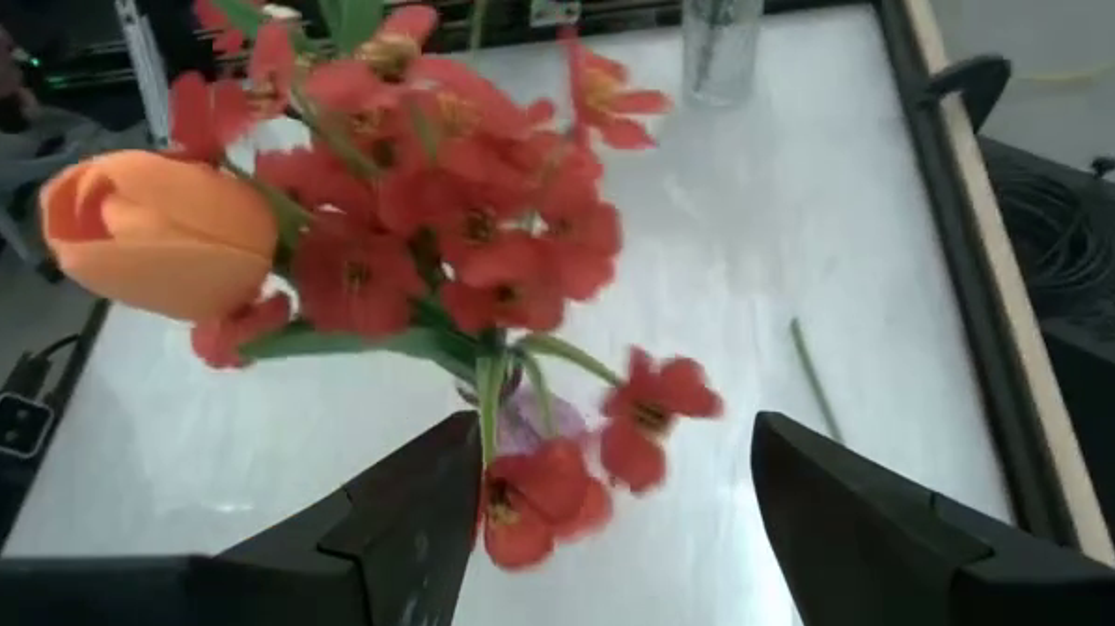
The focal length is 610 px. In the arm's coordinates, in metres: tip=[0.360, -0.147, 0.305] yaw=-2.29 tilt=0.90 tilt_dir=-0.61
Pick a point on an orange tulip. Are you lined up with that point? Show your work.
Orange tulip: at (159, 226)
Going straight down, the gripper lands at: (648, 617)
Offset right in the picture: about -0.088 m
Offset up in the picture: about 0.040 m
Picture right, in the arm's axes = (cos(yaw), sin(yaw)) = (cos(-2.29), sin(-2.29)) = (-0.659, -0.752)
Picture up, in the arm's axes = (-sin(yaw), cos(yaw)) = (0.752, -0.659)
Move = offset right * picture right + offset up * picture up = -0.088 * (-0.659, -0.752) + 0.040 * (0.752, -0.659) = (0.088, 0.040) m
New position = tip + move = (0.360, -0.147) + (0.088, 0.040) = (0.448, -0.107) m
Distance to move = sqrt(0.088^2 + 0.040^2) = 0.097 m
Lined up (within 0.02 m)? 0.097 >= 0.02, so no
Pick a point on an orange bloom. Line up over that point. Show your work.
Orange bloom: at (213, 341)
Going straight down, the gripper lands at: (648, 617)
Offset right in the picture: about -0.115 m
Offset up in the picture: about 0.046 m
Picture right, in the arm's axes = (cos(yaw), sin(yaw)) = (cos(-2.29), sin(-2.29)) = (-0.659, -0.752)
Picture up, in the arm's axes = (-sin(yaw), cos(yaw)) = (0.752, -0.659)
Move = offset right * picture right + offset up * picture up = -0.115 * (-0.659, -0.752) + 0.046 * (0.752, -0.659) = (0.110, 0.056) m
New position = tip + move = (0.360, -0.147) + (0.110, 0.056) = (0.470, -0.091) m
Distance to move = sqrt(0.110^2 + 0.056^2) = 0.123 m
Lined up to begin with (within 0.02 m)? 0.123 >= 0.02, so no
